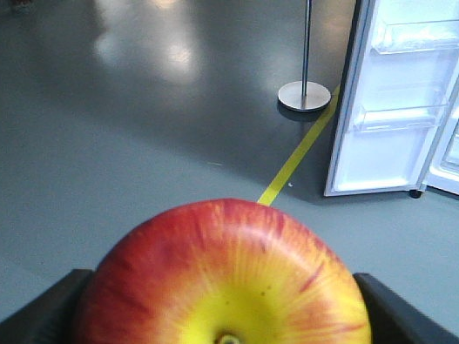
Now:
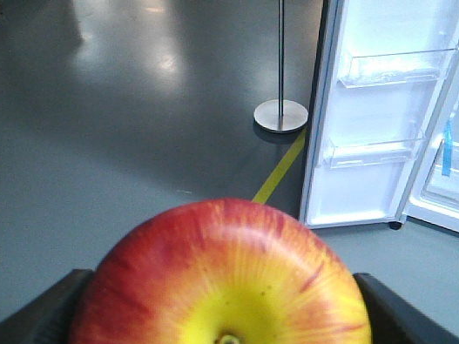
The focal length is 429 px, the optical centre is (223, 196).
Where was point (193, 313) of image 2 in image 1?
moved
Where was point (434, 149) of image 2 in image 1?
[454, 119]
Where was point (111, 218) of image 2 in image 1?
[147, 186]
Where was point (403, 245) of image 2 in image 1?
[423, 211]
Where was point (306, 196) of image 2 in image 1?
[334, 162]
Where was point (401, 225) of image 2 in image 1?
[421, 193]
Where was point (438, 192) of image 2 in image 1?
[456, 162]
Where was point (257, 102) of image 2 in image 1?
[280, 84]
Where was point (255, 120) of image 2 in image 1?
[279, 100]
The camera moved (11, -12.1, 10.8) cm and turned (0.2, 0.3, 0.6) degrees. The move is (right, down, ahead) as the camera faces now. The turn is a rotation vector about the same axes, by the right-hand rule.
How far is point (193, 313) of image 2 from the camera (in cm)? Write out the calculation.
In image 1: it moved, so can't triangulate
Depth ≈ 9.1 cm
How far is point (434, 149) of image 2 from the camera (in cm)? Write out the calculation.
In image 1: (454, 119)
Lens distortion: small
Corrected for the turn = (454, 119) rotated by (-0.2, -0.3, -0.6) degrees = (450, 118)
Shift in y = 118 - 149 = -31 px
Pixels from centre = 118 - 196 = -78 px
Depth = (focal length · move down - pixels from centre · move ahead) / shift = (429 · (-12.1) - (-78) · 10.8) / (-31) = (-5190.9 - (-842.4)) / (-31) = -4348.5 / (-31) = 140.3 cm
